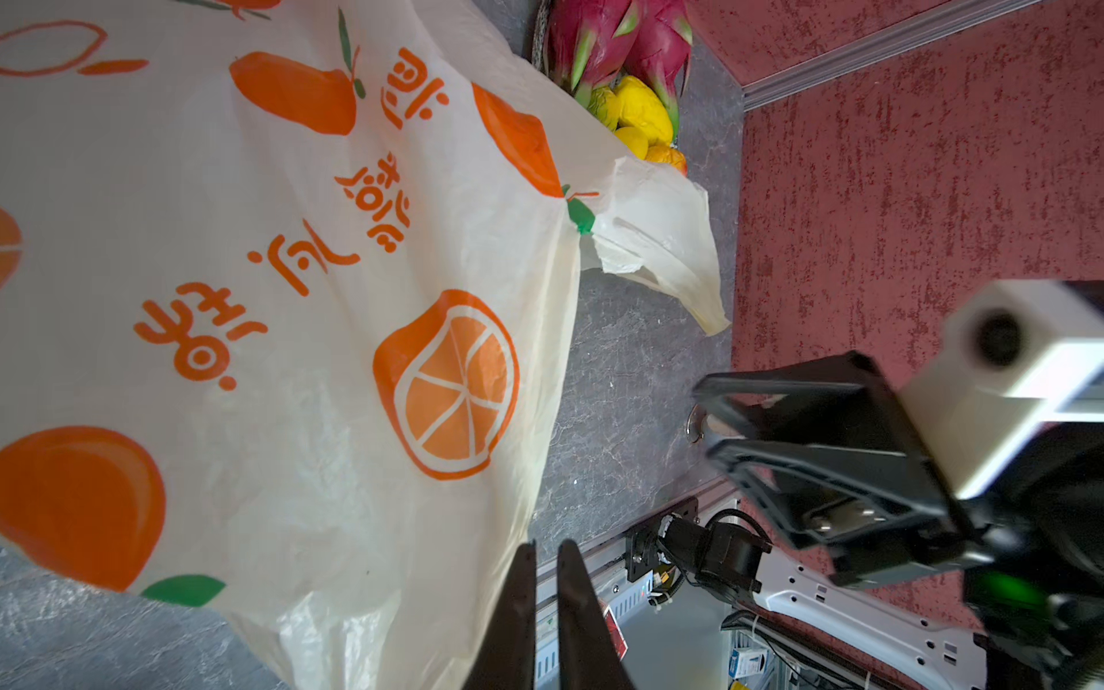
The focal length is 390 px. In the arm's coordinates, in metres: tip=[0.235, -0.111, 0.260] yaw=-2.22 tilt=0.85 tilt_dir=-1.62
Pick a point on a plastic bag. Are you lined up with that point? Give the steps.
Plastic bag: at (289, 231)
Spot straight below the gripper: (308, 411)
Offset right in the picture ≈ -0.038 m
Offset up in the picture ≈ 0.084 m
Picture right, in the arm's axes = (cos(yaw), sin(yaw)) = (cos(-2.22), sin(-2.22)) = (-0.605, -0.797)
Picture up, in the arm's axes = (-sin(yaw), cos(yaw)) = (0.797, -0.605)
Move = offset right × picture right + offset up × picture up = -0.038 × (-0.605, -0.797) + 0.084 × (0.797, -0.605) = (0.090, -0.021) m
Goal = tip + move = (0.235, -0.111) + (0.090, -0.021) = (0.325, -0.132) m
Distance to move = √(0.090² + (-0.021)²) = 0.092 m
Lined up (within 0.02 m)? 0.092 ≥ 0.02, so no
